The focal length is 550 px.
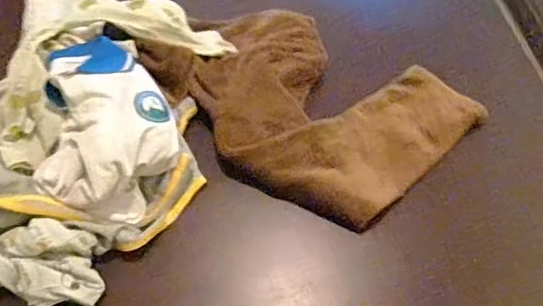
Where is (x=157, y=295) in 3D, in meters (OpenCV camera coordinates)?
(-0.194, 0.243, 0.913)

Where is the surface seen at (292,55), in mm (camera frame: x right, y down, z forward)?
(32, -149, 865)

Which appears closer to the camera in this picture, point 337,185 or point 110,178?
point 110,178

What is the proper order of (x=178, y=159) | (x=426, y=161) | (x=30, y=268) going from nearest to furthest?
(x=30, y=268)
(x=178, y=159)
(x=426, y=161)

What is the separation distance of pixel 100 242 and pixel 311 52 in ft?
1.424

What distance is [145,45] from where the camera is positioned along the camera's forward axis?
83.2cm

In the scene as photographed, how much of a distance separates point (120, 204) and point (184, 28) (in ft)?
0.970

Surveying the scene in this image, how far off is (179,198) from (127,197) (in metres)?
0.074

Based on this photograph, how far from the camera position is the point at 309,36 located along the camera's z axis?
0.912 m

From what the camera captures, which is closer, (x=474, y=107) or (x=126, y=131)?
(x=126, y=131)

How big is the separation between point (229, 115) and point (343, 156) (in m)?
0.179

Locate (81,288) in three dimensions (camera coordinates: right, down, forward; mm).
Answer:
(-235, 168, 663)

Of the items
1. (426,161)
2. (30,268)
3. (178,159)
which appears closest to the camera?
(30,268)

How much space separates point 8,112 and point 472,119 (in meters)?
0.687

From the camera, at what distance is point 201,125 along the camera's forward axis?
839 millimetres

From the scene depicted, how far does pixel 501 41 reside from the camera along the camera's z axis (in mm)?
1089

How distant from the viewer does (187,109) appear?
2.727ft

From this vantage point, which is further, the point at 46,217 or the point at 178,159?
the point at 178,159

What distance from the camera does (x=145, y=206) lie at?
29.74 inches

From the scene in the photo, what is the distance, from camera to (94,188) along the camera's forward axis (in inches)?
26.81

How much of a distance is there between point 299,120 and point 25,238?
400 millimetres

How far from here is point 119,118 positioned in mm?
711

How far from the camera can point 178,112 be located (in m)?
0.832
